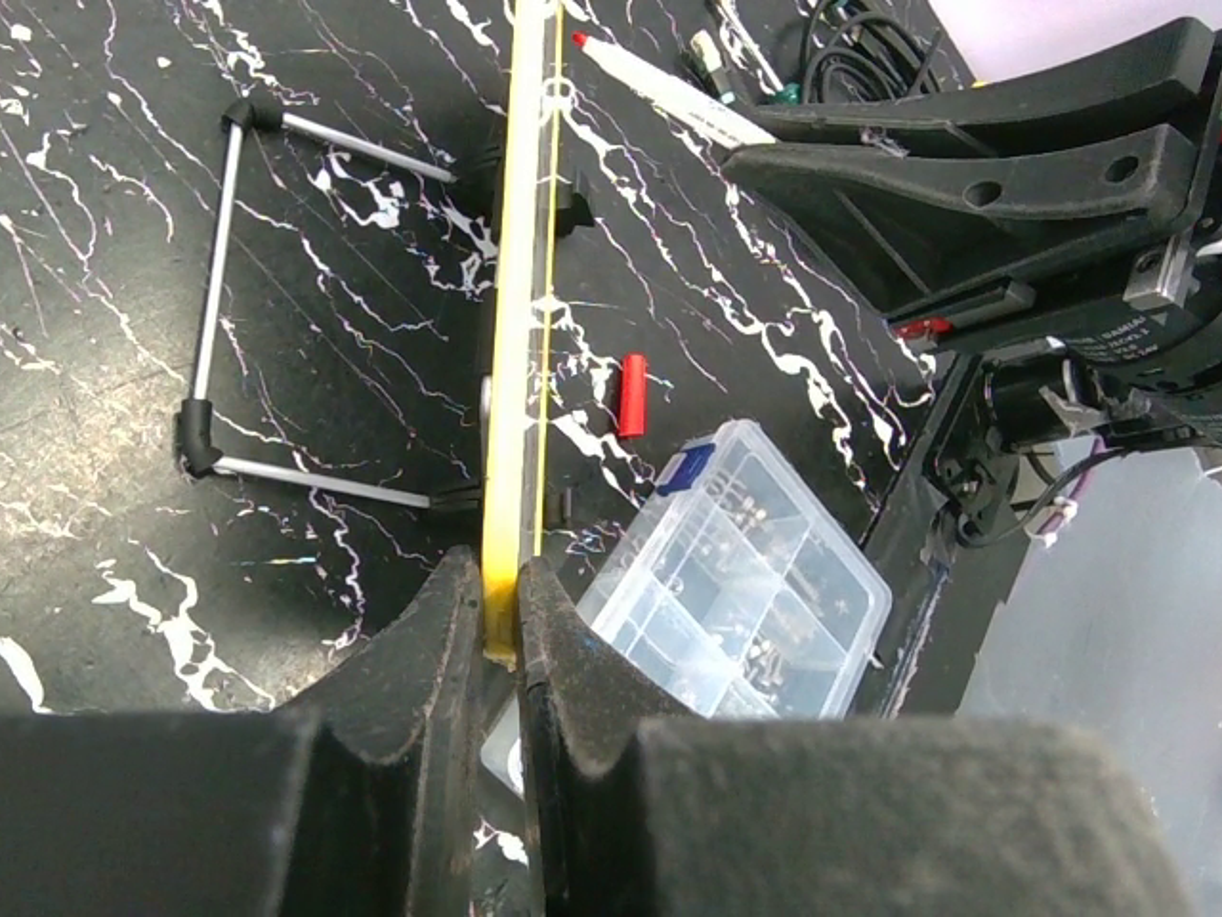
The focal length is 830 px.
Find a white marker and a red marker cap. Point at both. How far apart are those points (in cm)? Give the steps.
White marker: pixel (674, 96), depth ≈ 26.3 cm
Red marker cap: pixel (634, 367), depth ≈ 41.1 cm
Offset in the image plane ≈ 7.0 cm
Depth offset = 41.1 − 26.3 = 14.8 cm
Total distance = √(offset in the image plane² + depth offset²) = √(7.0² + 14.8²) = 16.4 cm
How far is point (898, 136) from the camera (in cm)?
25.4
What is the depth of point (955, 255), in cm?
25.8
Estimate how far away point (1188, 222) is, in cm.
20.2
